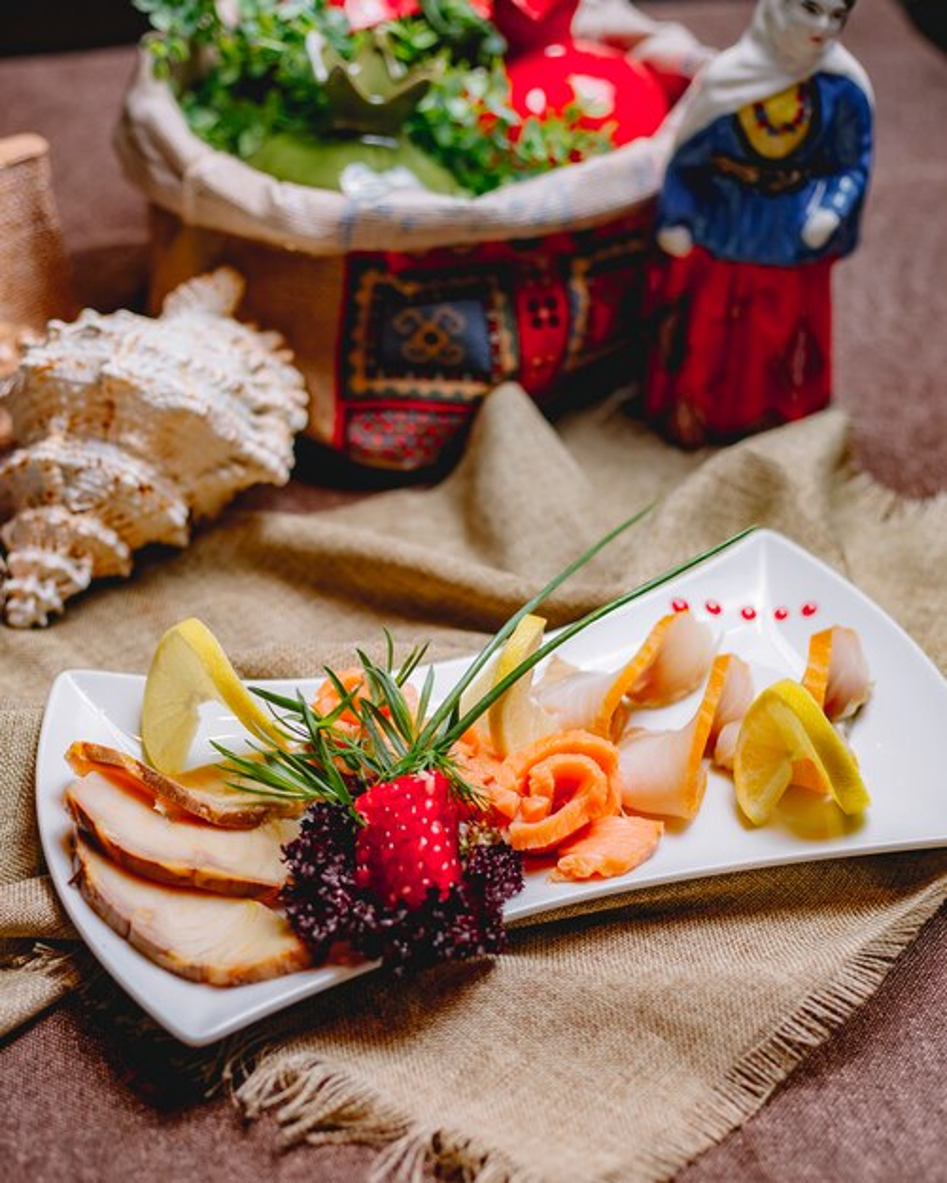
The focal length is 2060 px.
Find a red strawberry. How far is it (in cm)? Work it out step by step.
Pixel: (409, 840)
Opposite edges: (401, 902), (416, 775)
Size in pixels = sqrt((416 - 401)^2 + (902 - 775)^2) = 128 px
True size: about 3.7 cm
Distance from the camera = focal length * true size / size in pixels = 2060 * 3.7 / 128 = 59.5 cm
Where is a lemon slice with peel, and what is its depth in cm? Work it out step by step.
Pixel: (188, 690)
Opposite edges: (178, 771), (205, 624)
Size in pixels = sqrt((205 - 178)^2 + (771 - 624)^2) = 149 px
True size: about 4.7 cm
Distance from the camera = focal length * true size / size in pixels = 2060 * 4.7 / 149 = 65.0 cm
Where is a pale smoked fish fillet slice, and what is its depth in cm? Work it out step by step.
Pixel: (189, 926)
Opposite edges: (76, 881), (305, 968)
Size in pixels = sqrt((305 - 76)^2 + (968 - 881)^2) = 245 px
True size: about 7.0 cm
Distance from the camera = focal length * true size / size in pixels = 2060 * 7.0 / 245 = 58.9 cm
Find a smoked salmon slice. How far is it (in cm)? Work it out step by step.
Pixel: (560, 787)
Opposite edges: (511, 836), (609, 741)
Size in pixels = sqrt((609 - 511)^2 + (836 - 741)^2) = 136 px
True size: about 4.2 cm
Distance from the camera = focal length * true size / size in pixels = 2060 * 4.2 / 136 = 63.6 cm
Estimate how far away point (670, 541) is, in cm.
78.3
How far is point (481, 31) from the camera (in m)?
0.863
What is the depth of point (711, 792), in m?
0.656
